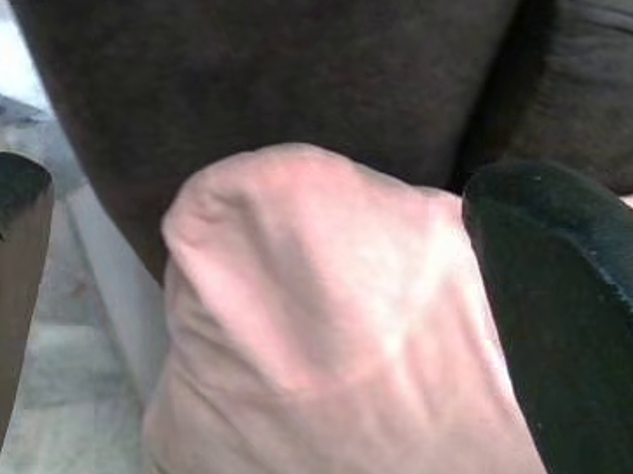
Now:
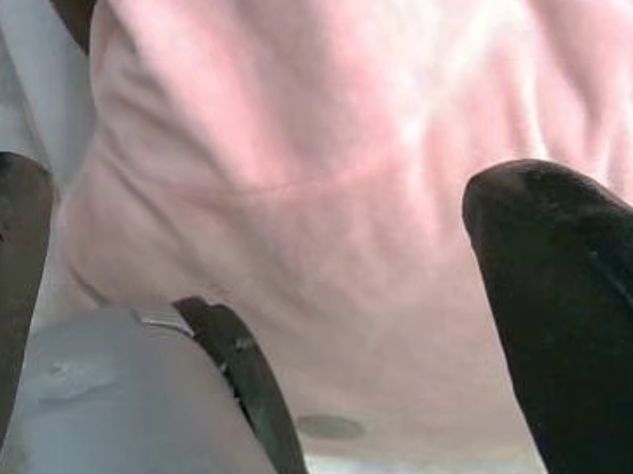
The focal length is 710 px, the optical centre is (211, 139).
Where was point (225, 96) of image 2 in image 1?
[260, 326]
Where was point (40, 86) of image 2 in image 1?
[124, 310]
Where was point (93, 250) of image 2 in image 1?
[174, 448]
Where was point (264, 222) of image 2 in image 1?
[297, 417]
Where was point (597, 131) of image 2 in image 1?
hidden
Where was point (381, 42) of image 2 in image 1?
[361, 283]
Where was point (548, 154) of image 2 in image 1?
[498, 354]
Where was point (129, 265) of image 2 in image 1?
[202, 459]
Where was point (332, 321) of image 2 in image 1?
out of view
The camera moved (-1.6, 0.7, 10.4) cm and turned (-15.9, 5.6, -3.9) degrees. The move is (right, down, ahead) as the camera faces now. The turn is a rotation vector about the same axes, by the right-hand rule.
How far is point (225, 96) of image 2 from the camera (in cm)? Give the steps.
Same point in image 1: (260, 326)
Lens distortion: small
Corrected for the turn = (260, 326) rotated by (15.9, -5.6, 3.9) degrees = (184, 125)
Parallax in x = 184 - 225 = -41 px
Pixels from centre = 184 - 211 = -27 px
Depth = (focal length × move right - pixels from centre × move ahead) / parallax = (710 × (-1.6) - (-27) × 10.4) / (-41) = (-1136 - (-280.8)) / (-41) = -855.2 / (-41) = 20.9 cm
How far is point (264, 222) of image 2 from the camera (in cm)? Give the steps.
Same point in image 1: (297, 417)
Lens distortion: small
Corrected for the turn = (297, 417) rotated by (15.9, -5.6, 3.9) degrees = (212, 209)
Parallax in x = 212 - 264 = -52 px
Pixels from centre = 212 - 211 = 1 px
Depth = (focal length × move right - pixels from centre × move ahead) / parallax = (710 × (-1.6) - 1 × 10.4) / (-52) = (-1136 - 10.4) / (-52) = -1146.4 / (-52) = 22.0 cm
